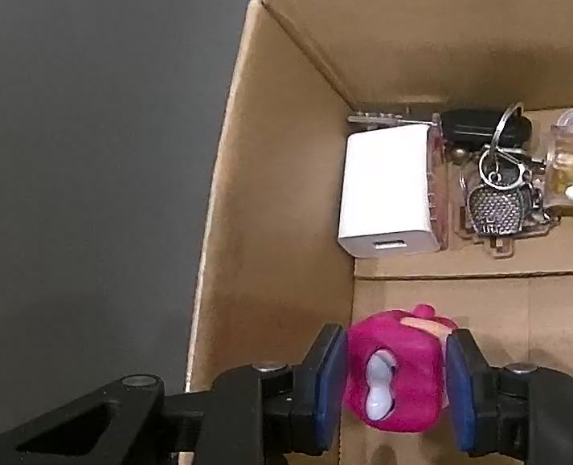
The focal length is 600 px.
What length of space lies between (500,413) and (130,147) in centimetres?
16.8

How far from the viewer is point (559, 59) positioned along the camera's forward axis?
180 millimetres

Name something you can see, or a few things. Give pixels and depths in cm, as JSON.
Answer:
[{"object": "pink toy", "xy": [397, 377], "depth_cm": 13.4}]

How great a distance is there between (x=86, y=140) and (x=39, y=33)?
4.1 cm

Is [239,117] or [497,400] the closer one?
[497,400]

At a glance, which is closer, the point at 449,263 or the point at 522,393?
the point at 522,393

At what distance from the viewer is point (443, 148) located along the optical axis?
21.3cm

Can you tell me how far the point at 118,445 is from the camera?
74 mm

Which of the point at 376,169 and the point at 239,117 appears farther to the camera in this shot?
the point at 376,169

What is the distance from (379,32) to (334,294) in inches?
3.65

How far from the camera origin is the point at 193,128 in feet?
0.795

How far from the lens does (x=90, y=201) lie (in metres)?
0.201

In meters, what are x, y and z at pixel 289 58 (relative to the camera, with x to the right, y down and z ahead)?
(0.000, -0.058, 0.193)

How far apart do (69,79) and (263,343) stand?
0.364 ft

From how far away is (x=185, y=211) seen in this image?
0.240 meters

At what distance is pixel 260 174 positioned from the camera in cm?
17.6

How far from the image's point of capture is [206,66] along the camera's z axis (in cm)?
24.7

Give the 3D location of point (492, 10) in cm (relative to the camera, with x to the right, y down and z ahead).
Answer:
(6.1, -6.8, 16.4)
